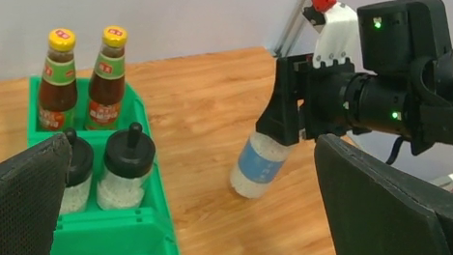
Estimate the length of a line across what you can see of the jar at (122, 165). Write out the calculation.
Actual size ≈ 5.5 cm
Endpoints: (104, 162), (149, 171)
Size in pixels = √((149 − 104)² + (171 − 162)²) = 46 px
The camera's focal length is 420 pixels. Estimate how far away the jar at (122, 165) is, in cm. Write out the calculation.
Distance from the camera = focal length × actual size / size in pixels = 420 × 5.5 / 46 = 50.2 cm
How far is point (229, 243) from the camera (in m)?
0.579
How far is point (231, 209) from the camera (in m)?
0.626
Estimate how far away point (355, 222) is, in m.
0.115
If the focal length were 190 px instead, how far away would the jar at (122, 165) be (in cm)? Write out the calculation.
Distance from the camera = focal length × actual size / size in pixels = 190 × 5.5 / 46 = 22.7 cm
